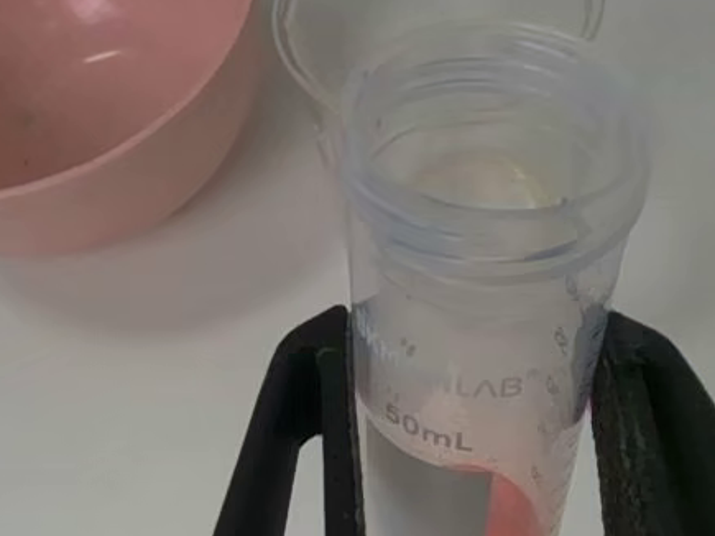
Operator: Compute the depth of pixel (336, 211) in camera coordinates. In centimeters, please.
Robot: 37.5 cm
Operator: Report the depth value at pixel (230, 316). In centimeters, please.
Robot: 35.8 cm
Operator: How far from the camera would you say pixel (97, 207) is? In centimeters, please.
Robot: 31.0 cm
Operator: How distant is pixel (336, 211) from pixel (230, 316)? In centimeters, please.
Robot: 5.3 cm
